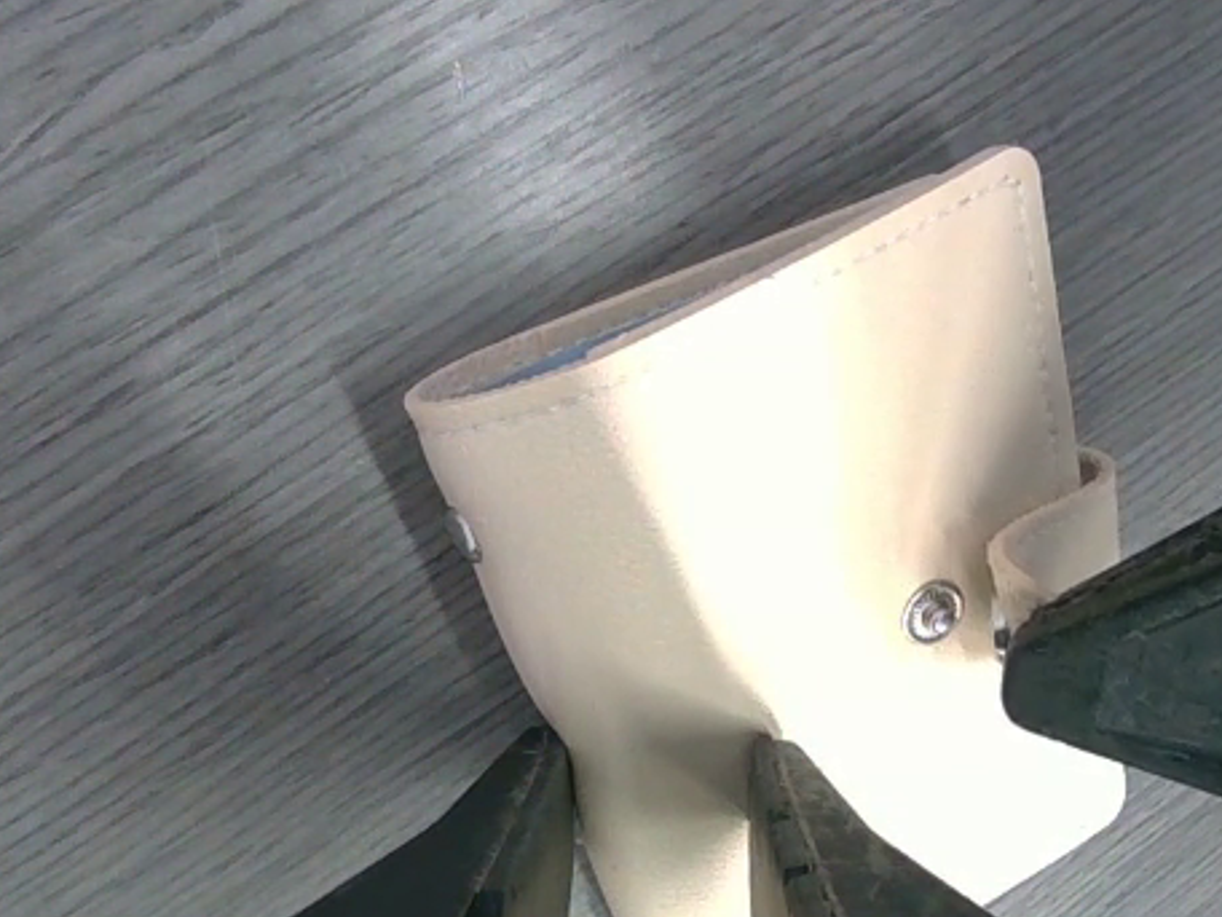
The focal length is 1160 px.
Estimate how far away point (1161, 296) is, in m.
0.166
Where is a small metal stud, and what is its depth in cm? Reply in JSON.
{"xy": [936, 607], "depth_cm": 14.7}
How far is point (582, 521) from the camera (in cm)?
12.0
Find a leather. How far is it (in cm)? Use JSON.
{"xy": [762, 446], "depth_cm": 12.5}
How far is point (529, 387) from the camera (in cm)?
11.2
